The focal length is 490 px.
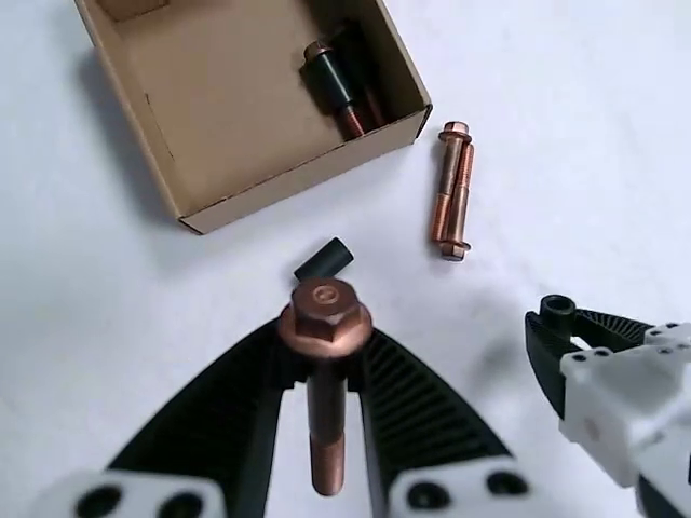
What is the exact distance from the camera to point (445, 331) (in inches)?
11.71

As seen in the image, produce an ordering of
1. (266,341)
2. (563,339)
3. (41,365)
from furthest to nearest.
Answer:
(41,365)
(563,339)
(266,341)

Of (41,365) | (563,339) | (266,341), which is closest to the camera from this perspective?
(266,341)

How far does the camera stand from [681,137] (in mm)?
315

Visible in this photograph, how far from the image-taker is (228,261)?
30.0 cm

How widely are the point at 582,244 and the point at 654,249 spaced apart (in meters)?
0.046

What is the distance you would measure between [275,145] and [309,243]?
0.066 m

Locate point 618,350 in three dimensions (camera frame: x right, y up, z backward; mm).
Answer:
(132, -45, -237)

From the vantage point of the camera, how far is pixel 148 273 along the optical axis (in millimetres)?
299

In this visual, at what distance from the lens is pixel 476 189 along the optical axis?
0.309 meters

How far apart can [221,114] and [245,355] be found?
234 millimetres

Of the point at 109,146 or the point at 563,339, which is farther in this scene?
the point at 109,146

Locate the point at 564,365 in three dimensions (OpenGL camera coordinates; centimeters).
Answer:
(9.4, -4.6, -21.1)

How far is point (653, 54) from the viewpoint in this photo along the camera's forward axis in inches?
12.65

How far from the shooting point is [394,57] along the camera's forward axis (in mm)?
271

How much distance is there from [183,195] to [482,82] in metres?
0.202

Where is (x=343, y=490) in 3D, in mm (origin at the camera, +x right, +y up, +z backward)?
(-1, -135, -285)

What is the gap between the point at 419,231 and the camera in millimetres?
305

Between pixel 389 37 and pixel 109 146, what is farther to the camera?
pixel 109 146

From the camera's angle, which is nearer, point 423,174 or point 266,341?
point 266,341

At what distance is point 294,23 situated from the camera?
0.318 metres

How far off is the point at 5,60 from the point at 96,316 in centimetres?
17.9

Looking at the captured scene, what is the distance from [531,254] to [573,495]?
0.144 metres
